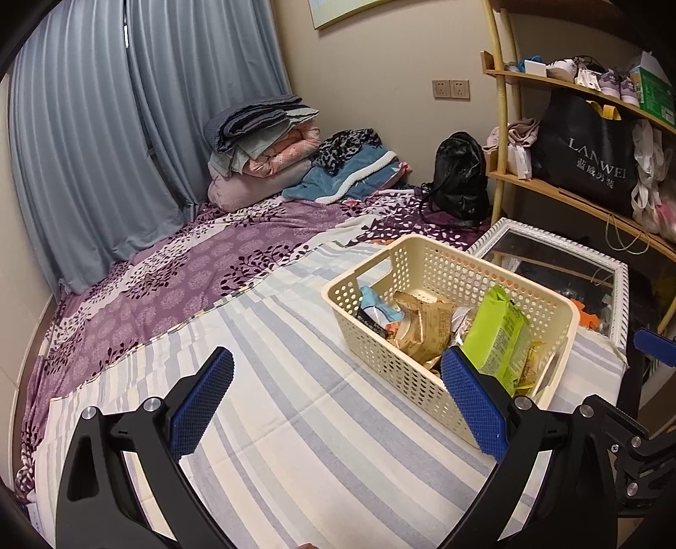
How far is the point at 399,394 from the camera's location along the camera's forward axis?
0.295 metres

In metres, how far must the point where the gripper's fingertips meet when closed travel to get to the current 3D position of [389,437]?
0.201

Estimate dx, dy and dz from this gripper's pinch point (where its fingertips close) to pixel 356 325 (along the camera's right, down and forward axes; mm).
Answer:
(24, 18, 145)

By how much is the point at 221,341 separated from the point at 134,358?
338mm

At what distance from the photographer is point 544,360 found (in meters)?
0.231

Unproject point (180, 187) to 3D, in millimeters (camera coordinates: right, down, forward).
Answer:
(-843, -488, 1179)

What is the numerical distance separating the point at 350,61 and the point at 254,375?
145.9cm

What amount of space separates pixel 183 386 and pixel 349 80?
151.4cm

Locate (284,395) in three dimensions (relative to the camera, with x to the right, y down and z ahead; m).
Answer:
(-0.069, 0.163, 0.326)

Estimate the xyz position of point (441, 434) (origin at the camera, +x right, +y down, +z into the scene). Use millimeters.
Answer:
(121, 180, 237)

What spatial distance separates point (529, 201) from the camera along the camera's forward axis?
30.19 inches

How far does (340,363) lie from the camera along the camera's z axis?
13.88 inches

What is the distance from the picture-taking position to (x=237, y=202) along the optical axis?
4.043 ft

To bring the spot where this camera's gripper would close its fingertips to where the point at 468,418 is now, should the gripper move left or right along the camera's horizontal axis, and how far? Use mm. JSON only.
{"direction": "right", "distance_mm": 50}

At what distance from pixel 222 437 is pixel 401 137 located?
1309 mm

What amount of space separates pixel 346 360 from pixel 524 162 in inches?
26.89

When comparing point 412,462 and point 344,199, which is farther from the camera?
point 344,199

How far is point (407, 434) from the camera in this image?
249 millimetres

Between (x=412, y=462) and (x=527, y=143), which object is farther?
(x=527, y=143)

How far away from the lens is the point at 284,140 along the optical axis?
1196mm

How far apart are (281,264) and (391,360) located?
582mm

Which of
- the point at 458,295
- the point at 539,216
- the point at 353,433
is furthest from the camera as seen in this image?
the point at 539,216

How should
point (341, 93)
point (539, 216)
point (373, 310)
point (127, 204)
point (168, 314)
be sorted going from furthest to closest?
1. point (341, 93)
2. point (127, 204)
3. point (539, 216)
4. point (168, 314)
5. point (373, 310)

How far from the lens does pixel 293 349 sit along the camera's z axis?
39.5 cm

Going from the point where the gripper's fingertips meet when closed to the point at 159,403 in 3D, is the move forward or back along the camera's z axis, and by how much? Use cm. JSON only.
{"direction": "back", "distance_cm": 6.8}

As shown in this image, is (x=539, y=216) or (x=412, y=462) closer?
(x=412, y=462)

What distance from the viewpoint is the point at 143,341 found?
0.577 m
